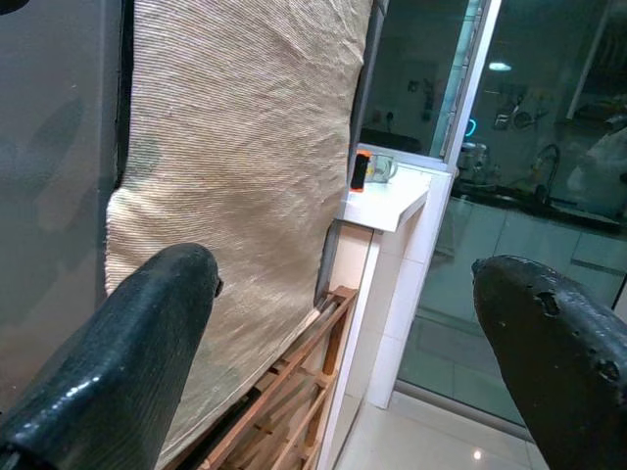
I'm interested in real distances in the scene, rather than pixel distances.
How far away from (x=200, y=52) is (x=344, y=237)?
0.523 meters

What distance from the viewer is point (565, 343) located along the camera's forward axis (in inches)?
2.62

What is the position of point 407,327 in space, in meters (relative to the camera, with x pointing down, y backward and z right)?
(0.274, -1.115, 0.262)

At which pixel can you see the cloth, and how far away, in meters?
(236, 196), 0.278 meters

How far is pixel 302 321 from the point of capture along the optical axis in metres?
0.496

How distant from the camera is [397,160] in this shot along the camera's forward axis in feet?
3.545

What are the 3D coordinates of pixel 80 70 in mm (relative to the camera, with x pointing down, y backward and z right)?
(-86, -210, -126)

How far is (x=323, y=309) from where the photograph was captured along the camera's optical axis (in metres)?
0.617

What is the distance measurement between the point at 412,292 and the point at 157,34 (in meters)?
1.003

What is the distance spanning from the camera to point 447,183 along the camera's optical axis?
1.049m

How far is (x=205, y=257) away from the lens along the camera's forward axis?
0.095 m

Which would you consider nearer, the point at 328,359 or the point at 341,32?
the point at 341,32

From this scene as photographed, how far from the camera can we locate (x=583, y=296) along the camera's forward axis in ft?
0.225

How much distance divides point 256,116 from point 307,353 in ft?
1.122

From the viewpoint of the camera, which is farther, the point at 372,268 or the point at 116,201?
the point at 372,268

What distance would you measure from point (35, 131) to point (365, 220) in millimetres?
522

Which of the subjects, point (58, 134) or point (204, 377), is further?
point (204, 377)

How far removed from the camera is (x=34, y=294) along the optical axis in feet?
0.842
